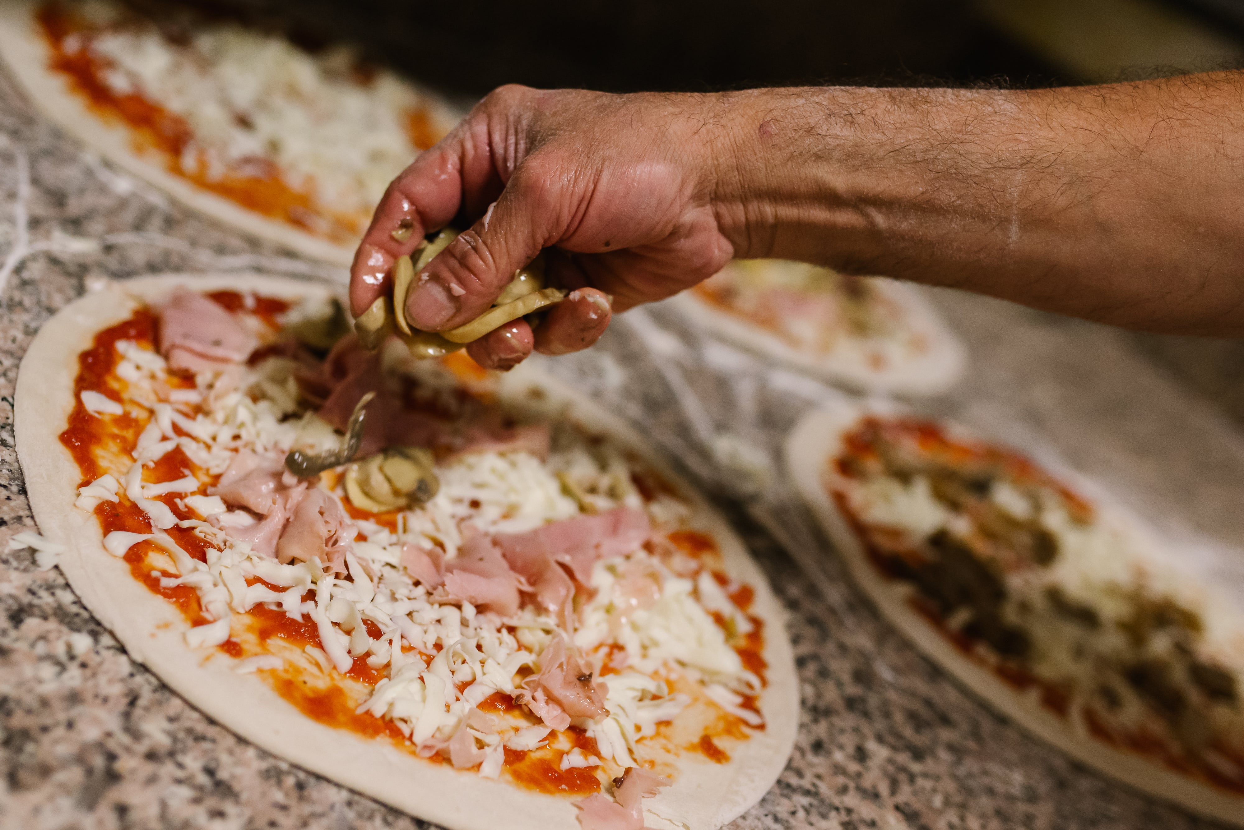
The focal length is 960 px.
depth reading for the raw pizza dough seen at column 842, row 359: 0.664 m.
